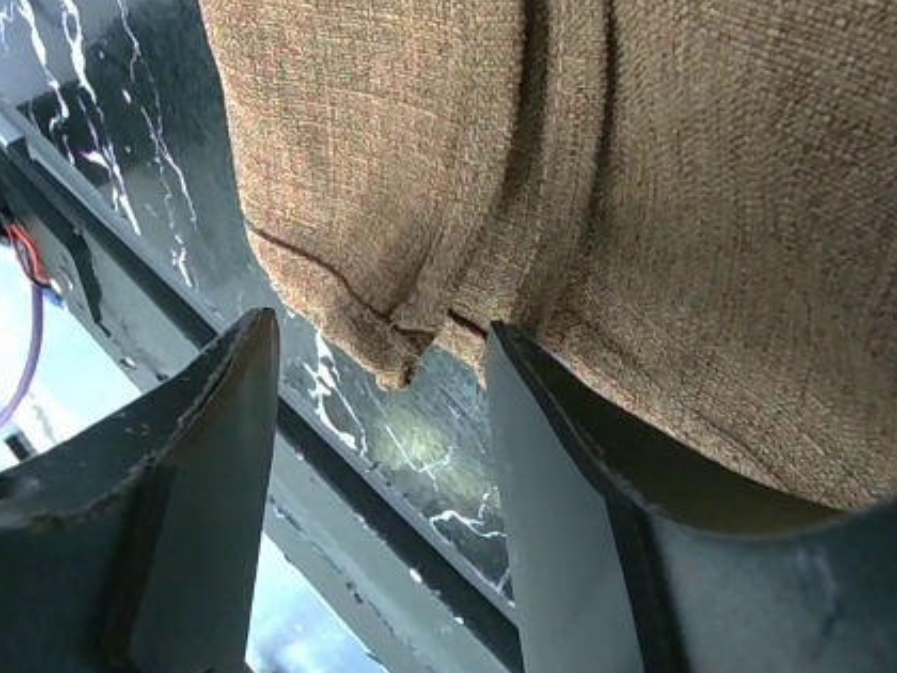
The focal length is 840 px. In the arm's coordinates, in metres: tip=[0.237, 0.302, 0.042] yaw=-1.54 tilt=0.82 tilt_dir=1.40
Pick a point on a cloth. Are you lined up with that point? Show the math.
Cloth: pixel (637, 24)
Going straight down, the gripper lands at: (444, 287)
Offset right in the picture ~ 0.026 m
Offset up in the picture ~ 0.062 m
Picture right, in the arm's axes = (cos(yaw), sin(yaw)) = (cos(-1.54), sin(-1.54)) = (0.031, -1.000)
Picture up, in the arm's axes = (-sin(yaw), cos(yaw)) = (1.000, 0.031)
Move = offset right * picture right + offset up * picture up = 0.026 * (0.031, -1.000) + 0.062 * (1.000, 0.031) = (0.063, -0.024) m
Target = tip + move = (0.237, 0.302) + (0.063, -0.024) = (0.300, 0.278) m
Length of the move = sqrt(0.063**2 + (-0.024)**2) = 0.067 m
Lined up (within 0.02 m)? 0.067 >= 0.02, so no
